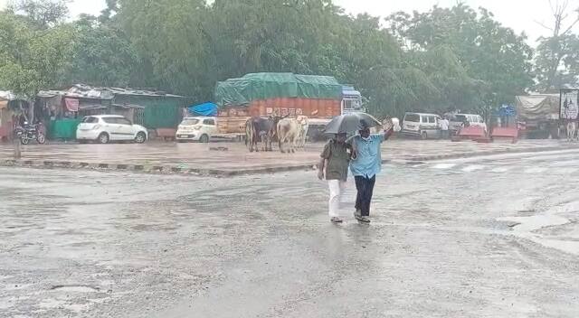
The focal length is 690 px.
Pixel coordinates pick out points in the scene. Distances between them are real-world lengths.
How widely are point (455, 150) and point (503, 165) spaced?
8.22 metres

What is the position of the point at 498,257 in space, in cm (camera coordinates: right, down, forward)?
(241, 113, 790)

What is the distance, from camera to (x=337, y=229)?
32.1 feet

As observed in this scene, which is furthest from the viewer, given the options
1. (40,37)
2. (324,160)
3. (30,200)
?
(40,37)

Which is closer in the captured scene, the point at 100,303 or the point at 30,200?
the point at 100,303

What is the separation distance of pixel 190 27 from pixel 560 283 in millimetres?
34396

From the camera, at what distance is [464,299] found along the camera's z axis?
5934 mm

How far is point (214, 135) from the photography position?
119ft

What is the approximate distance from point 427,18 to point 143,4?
94.5 ft

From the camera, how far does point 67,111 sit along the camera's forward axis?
35.9 meters

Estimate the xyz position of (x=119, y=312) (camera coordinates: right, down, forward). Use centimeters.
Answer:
(-134, 121, 543)

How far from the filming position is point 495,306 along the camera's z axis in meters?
5.70

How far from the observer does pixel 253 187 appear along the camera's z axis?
1516 centimetres

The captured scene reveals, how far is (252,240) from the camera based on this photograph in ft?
28.6

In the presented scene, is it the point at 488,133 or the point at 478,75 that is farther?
the point at 478,75

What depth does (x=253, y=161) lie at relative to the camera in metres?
21.4

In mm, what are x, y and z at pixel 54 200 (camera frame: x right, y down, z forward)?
(-4280, 750, 12523)

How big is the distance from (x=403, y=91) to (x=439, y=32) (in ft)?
48.8

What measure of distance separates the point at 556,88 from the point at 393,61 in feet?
116

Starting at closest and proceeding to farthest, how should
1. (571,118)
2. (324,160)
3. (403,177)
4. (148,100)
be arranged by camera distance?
(324,160) → (403,177) → (148,100) → (571,118)

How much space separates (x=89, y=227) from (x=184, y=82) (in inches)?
1276

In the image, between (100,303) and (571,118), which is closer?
(100,303)

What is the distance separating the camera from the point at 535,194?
14.3 m
